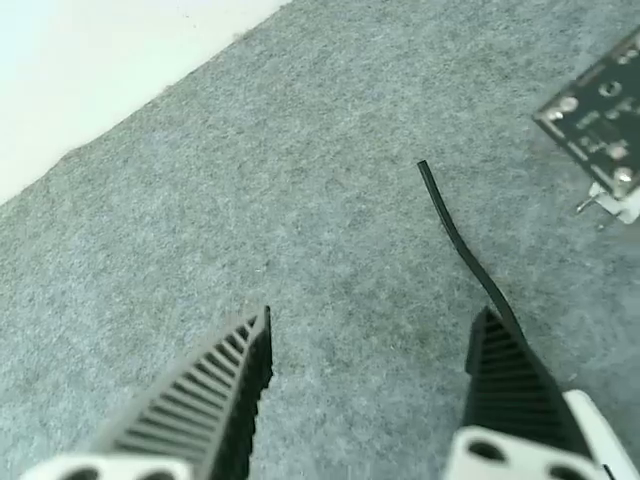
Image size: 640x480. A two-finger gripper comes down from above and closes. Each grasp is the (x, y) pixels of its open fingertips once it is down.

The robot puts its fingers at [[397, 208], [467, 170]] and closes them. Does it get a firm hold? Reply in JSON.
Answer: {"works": true}

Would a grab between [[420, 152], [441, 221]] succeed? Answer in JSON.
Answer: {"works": false, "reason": "slips"}

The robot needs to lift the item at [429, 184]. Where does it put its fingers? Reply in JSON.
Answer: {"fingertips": [[408, 203], [459, 181]]}

